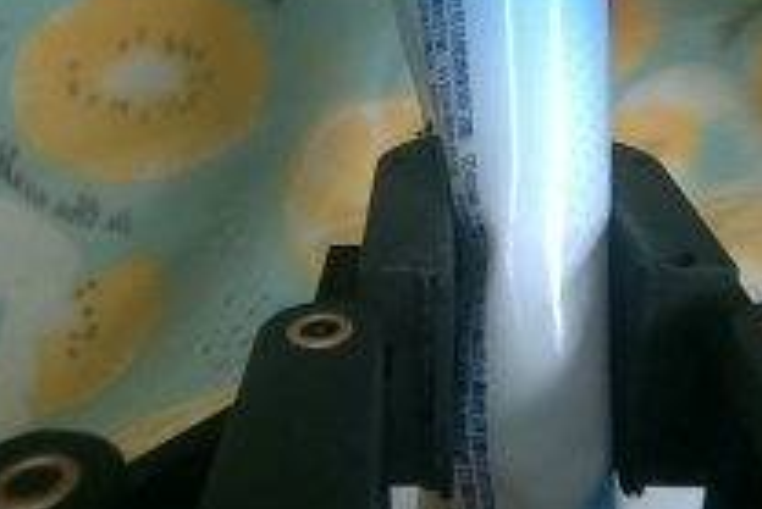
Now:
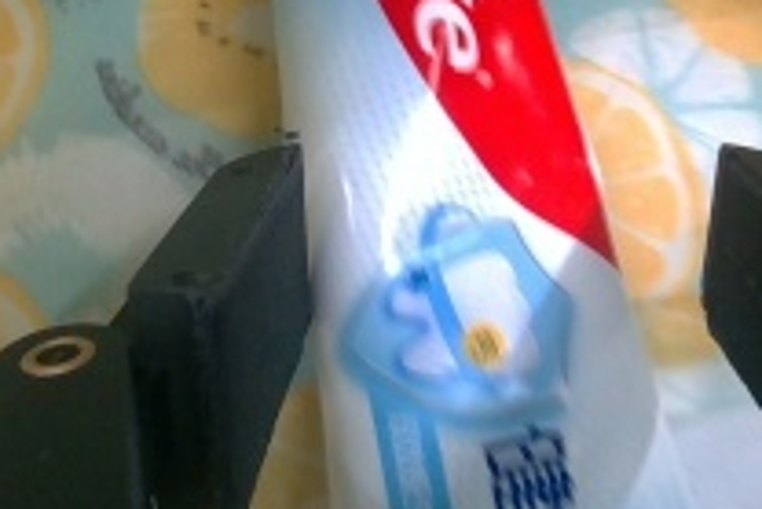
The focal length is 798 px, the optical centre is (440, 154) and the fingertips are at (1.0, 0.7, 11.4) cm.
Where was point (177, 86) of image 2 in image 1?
[53, 143]
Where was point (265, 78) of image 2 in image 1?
[133, 130]
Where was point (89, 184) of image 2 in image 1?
out of view
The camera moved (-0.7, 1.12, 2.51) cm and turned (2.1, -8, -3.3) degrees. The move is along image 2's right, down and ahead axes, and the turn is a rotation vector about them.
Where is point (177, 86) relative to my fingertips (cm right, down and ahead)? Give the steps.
Same point in image 1: (53, 143)
Lens distortion: small
Corrected for the turn = (53, 143) rotated by (-2.1, 8, 3.3) degrees = (183, 154)
Disparity in y = 154 - 86 = 68 px
Pixels from centre = 154 - 154 = 0 px
Depth = (focal length · move down - pixels from centre · move ahead) / disparity = (798 · 1.12 - 0 · 2.51) / 68 = (893.76 - 0) / 68 = 893.76 / 68 = 13.1 cm
Right of the camera = (x - centre x) · depth / focal length = (177 - 440) · 13.1 / 798 = -4.3 cm
Down from the camera = (y - centre y) · depth / focal length = (86 - 154) · 13.1 / 798 = -1.1 cm
Offset = (right, down, depth) - fingertips = (-4.3, -1.1, 13.1) - (1.0, 0.7, 11.4) = (-5.3, -1.8, 1.7) cm
Between the fingers? no
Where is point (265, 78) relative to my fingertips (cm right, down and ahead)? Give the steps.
Same point in image 1: (133, 130)
Lens distortion: small
Corrected for the turn = (133, 130) rotated by (-2.1, 8, 3.3) degrees = (256, 146)
Disparity in y = 146 - 78 = 68 px
Pixels from centre = 146 - 154 = -8 px
Depth = (focal length · move down - pixels from centre · move ahead) / disparity = (798 · 1.12 - (-8) · 2.51) / 68 = (893.76 - (-20.08)) / 68 = 913.84 / 68 = 13.4 cm
Right of the camera = (x - centre x) · depth / focal length = (265 - 440) · 13.4 / 798 = -2.9 cm
Down from the camera = (y - centre y) · depth / focal length = (78 - 154) · 13.4 / 798 = -1.3 cm
Offset = (right, down, depth) - fingertips = (-2.9, -1.3, 13.4) - (1.0, 0.7, 11.4) = (-3.9, -2.0, 2.0) cm
Between the fingers? no
